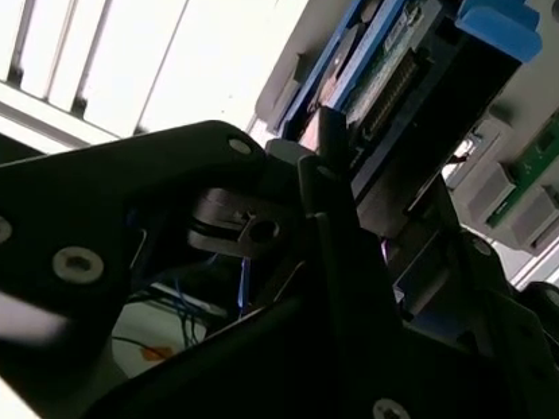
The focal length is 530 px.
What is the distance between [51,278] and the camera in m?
0.07

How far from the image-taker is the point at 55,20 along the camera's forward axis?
31.1 centimetres

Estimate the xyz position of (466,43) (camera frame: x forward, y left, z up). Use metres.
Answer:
(0.120, -0.044, 0.039)

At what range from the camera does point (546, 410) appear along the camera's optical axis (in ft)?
0.24

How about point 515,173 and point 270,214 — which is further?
point 515,173

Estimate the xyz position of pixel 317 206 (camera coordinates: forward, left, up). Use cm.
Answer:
(10.1, -0.7, 0.1)

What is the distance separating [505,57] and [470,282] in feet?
0.18

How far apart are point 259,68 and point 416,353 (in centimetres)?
25.3

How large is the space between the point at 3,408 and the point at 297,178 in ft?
0.23

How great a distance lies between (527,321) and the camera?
0.09m

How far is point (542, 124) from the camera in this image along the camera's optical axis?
11.85 inches

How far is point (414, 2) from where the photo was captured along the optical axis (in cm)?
14.6

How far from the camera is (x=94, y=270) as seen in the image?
7.3 cm

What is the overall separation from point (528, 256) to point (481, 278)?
28.7 cm

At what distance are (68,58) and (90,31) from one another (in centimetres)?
2.4

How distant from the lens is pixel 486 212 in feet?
1.02

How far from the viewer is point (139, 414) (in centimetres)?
6.2

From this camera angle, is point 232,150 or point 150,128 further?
point 150,128

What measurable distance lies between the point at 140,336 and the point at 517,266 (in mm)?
1279

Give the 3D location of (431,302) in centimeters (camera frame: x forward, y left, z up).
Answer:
(12.1, -3.5, -2.2)

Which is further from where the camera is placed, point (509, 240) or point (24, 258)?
point (509, 240)

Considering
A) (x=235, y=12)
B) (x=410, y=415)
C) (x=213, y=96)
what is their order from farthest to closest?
(x=213, y=96)
(x=235, y=12)
(x=410, y=415)

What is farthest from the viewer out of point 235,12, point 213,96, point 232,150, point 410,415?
point 213,96
